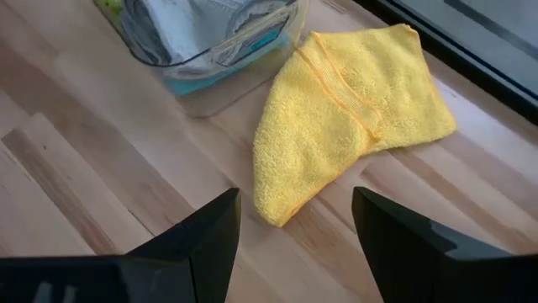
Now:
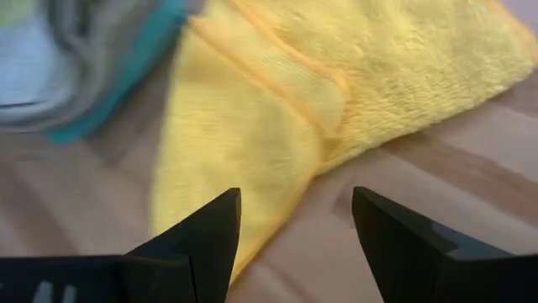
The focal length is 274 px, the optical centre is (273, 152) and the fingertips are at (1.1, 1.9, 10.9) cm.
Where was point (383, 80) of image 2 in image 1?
[394, 118]
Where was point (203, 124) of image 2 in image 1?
[296, 112]
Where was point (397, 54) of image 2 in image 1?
[402, 108]
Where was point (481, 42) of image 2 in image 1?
[437, 115]
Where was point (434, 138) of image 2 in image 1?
[409, 152]
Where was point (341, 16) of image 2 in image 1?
[377, 80]
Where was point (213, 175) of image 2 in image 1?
[300, 142]
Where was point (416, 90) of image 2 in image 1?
[409, 127]
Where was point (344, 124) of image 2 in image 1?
[376, 133]
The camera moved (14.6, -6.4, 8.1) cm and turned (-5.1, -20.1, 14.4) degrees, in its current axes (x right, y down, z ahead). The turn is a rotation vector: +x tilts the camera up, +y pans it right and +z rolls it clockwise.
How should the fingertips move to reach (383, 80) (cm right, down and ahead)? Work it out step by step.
Same point in image 1: (394, 118)
Lens distortion: small
With the camera's turn undone = (394, 118) rotated by (5.1, 20.1, -14.4) degrees = (520, 28)
Shift in x = 520 − 383 = 137 px
Pixels from centre = 520 − 273 = 247 px
Depth = (focal length × move right − pixels from centre × move ahead) / shift = (274 × 14.6 − 247 × 8.1) / 137 = (4000.4 − 2000.7) / 137 = 1999.7 / 137 = 14.6 cm
Right of the camera = (x − centre x) × depth / focal length = (383 − 273) × 14.6 / 274 = 5.9 cm
Down from the camera = (y − centre y) × depth / focal length = (80 − 152) × 14.6 / 274 = -3.8 cm
From the fingertips = (right, down, depth) − fingertips = (5.9, -3.8, 14.6) − (1.1, 1.9, 10.9) = (4.8, -5.7, 3.7) cm
Is that point where the fingertips would close? no
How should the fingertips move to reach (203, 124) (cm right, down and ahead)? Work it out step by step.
Same point in image 1: (296, 112)
Lens distortion: small
With the camera's turn undone = (296, 112) rotated by (5.1, 20.1, -14.4) degrees = (385, 64)
Shift in x = 385 − 203 = 182 px
Pixels from centre = 385 − 273 = 112 px
Depth = (focal length × move right − pixels from centre × move ahead) / shift = (274 × 14.6 − 112 × 8.1) / 182 = (4000.4 − 907.2) / 182 = 3093.2 / 182 = 17.0 cm
Right of the camera = (x − centre x) × depth / focal length = (203 − 273) × 17.0 / 274 = -4.3 cm
Down from the camera = (y − centre y) × depth / focal length = (124 − 152) × 17.0 / 274 = -1.7 cm
From the fingertips = (right, down, depth) − fingertips = (-4.3, -1.7, 17.0) − (1.1, 1.9, 10.9) = (-5.4, -3.6, 6.1) cm
Is that point where the fingertips would close? no
